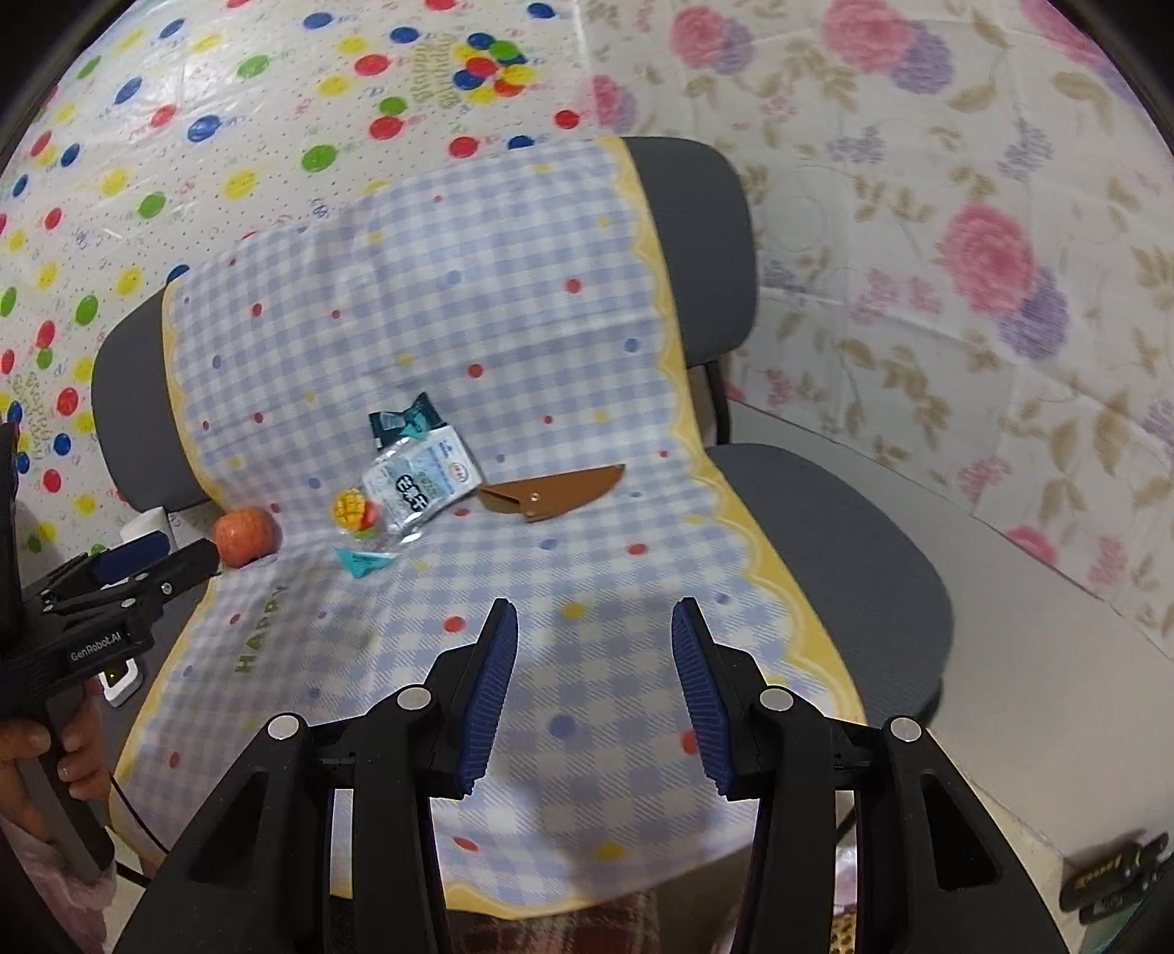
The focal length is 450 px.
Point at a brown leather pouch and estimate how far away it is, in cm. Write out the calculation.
Pixel: (554, 492)
Edge pixels: (486, 507), (614, 486)
Size in the image = √((614 - 486)² + (507 - 486)²) = 130 px
Physical size ≈ 12.5 cm
Depth = focal length × physical size / size in the image = 450 × 12.5 / 130 = 43.3 cm
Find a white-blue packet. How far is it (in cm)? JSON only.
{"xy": [425, 478], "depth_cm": 40.7}
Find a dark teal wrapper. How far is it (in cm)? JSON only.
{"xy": [403, 426], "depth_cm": 42.9}
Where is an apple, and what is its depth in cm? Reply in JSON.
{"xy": [246, 536], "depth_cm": 40.7}
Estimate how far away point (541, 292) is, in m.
0.416
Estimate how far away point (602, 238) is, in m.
0.405
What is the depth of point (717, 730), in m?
0.075
